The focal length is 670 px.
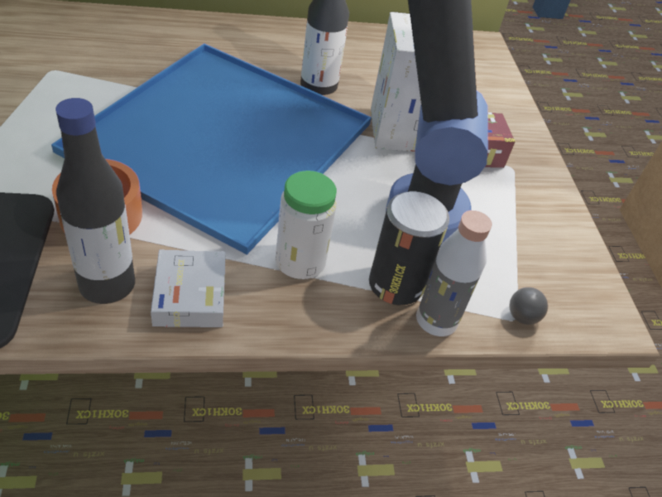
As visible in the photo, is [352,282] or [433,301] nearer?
[433,301]

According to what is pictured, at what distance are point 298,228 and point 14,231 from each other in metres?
0.325

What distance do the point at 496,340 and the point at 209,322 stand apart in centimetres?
31.6

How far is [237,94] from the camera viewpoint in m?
0.988

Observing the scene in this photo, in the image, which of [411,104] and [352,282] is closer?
[352,282]

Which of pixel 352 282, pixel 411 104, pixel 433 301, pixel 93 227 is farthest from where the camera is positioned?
pixel 411 104

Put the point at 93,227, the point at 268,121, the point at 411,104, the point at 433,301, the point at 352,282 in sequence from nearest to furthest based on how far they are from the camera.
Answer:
the point at 93,227 → the point at 433,301 → the point at 352,282 → the point at 411,104 → the point at 268,121

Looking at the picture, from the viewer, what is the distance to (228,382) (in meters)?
1.730

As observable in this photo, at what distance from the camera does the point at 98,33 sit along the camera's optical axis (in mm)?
1057

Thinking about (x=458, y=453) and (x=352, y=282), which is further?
(x=458, y=453)

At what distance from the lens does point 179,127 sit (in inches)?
36.20

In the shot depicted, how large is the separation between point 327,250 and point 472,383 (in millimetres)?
1200

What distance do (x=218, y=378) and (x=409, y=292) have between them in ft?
3.625

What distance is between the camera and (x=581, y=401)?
182.9 cm

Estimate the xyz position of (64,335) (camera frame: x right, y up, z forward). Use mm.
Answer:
(-271, -88, 678)

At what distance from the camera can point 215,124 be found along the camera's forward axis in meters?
0.933

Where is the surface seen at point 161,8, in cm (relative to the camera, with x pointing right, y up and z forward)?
(-28.8, 40.7, 113.2)

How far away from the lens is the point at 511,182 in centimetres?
93.4

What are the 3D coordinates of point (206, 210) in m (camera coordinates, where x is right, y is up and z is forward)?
(-0.153, 0.046, 0.817)

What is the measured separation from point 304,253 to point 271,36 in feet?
1.760

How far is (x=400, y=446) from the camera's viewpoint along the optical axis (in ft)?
5.475

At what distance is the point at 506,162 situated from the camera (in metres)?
0.946

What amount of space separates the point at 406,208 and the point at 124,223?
284 millimetres
